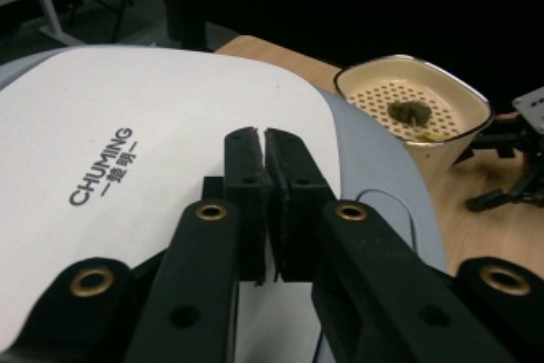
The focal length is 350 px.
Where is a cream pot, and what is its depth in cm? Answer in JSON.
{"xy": [450, 142], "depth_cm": 32.0}
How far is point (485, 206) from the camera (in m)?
0.408
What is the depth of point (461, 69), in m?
1.014
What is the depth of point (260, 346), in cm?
8.3
